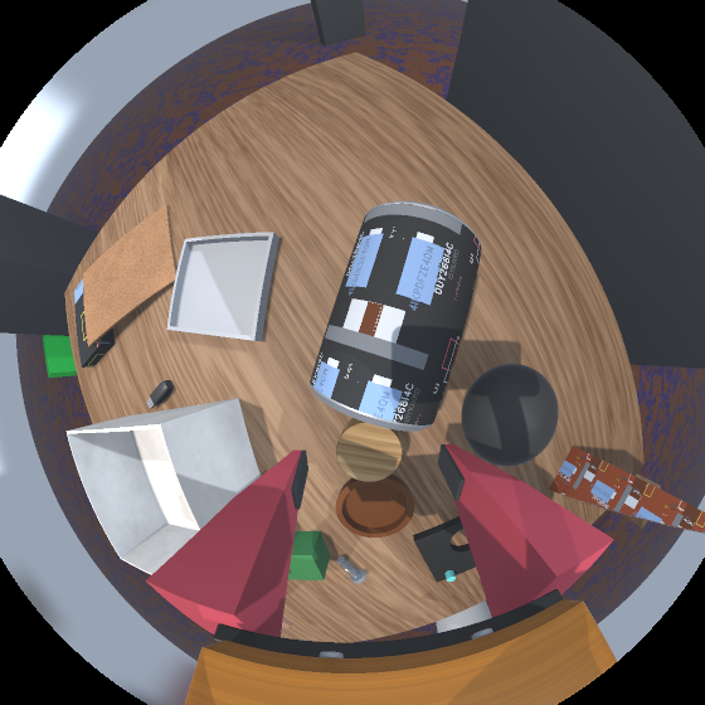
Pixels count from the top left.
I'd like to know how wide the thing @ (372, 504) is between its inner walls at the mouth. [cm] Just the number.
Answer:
5.1
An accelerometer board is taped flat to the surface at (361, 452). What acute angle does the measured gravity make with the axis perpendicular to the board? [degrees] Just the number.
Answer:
0
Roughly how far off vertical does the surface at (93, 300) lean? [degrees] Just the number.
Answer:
80
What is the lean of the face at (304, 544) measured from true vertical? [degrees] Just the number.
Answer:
0
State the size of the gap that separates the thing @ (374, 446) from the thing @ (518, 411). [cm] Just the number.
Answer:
4.1
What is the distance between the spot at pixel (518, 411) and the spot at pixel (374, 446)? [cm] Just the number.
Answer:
8.9
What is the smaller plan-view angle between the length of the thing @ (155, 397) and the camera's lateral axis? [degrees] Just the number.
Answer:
35
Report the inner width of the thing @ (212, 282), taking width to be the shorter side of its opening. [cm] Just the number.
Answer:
7.9
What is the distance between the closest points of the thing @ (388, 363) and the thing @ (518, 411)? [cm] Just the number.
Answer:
2.0
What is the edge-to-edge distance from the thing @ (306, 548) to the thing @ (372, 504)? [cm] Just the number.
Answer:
2.8
